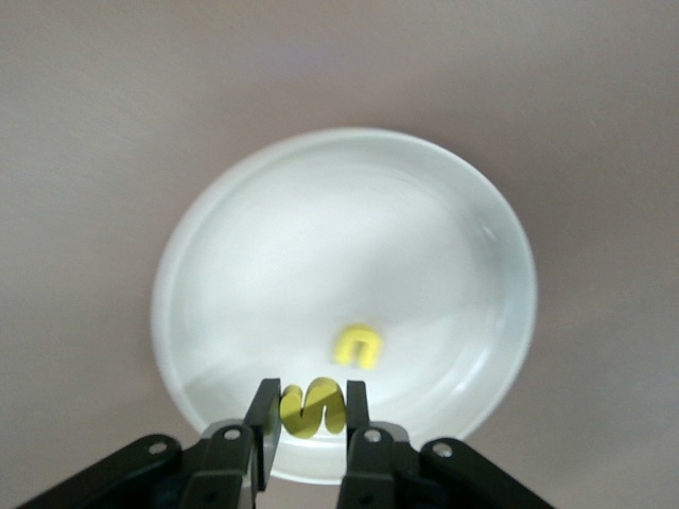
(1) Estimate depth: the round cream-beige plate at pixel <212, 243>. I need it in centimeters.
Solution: The round cream-beige plate at pixel <212, 243> sits about 20.2 cm away.
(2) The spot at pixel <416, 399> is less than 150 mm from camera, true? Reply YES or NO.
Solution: NO
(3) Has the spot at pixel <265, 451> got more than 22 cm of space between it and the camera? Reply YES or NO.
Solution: NO
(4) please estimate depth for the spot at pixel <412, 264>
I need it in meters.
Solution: 0.226 m or so.
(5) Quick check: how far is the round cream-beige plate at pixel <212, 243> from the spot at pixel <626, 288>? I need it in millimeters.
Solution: Somewhere around 250 mm.
